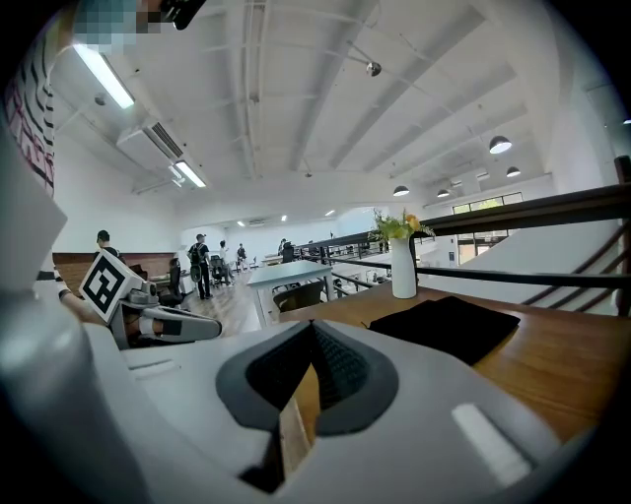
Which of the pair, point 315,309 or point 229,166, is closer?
point 315,309

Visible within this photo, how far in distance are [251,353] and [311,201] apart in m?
4.886

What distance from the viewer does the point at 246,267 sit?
5112mm

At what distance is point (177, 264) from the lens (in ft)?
8.839

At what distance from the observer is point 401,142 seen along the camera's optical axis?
3.454m

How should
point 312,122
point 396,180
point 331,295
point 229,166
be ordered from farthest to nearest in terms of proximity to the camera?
point 396,180, point 229,166, point 312,122, point 331,295

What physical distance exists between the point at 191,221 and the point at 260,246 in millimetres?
2478

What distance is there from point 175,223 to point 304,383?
5.831 meters

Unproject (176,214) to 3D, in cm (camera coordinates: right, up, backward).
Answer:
(-446.8, 111.6, -384.4)

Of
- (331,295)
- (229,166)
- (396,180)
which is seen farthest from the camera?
(396,180)

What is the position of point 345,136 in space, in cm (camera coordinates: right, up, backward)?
(87.7, 300.5, -341.6)

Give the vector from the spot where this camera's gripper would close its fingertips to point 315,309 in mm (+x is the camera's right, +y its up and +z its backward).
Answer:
(20, -216, -516)

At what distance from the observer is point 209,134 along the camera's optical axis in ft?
8.171

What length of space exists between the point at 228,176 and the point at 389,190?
5680 millimetres

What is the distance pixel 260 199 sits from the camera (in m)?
4.446

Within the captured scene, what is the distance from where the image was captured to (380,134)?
3255mm

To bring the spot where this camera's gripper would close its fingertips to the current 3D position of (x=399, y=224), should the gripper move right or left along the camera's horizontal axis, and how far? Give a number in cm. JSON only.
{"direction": "right", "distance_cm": 35.3}

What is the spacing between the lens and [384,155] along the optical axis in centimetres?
410.7

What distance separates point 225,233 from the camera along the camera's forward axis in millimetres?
4949

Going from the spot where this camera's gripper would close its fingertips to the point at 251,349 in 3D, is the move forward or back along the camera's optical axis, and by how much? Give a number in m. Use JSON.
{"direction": "back", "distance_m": 0.045}

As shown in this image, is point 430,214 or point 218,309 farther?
point 430,214

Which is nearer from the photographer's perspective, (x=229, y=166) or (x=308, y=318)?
(x=308, y=318)

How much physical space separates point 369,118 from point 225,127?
332.8cm

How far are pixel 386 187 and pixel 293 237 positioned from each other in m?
3.937

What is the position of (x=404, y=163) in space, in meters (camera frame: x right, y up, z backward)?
(3.271, 3.004, -4.419)

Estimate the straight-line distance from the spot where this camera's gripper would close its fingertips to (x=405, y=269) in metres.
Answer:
0.574

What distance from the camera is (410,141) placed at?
322.3 centimetres
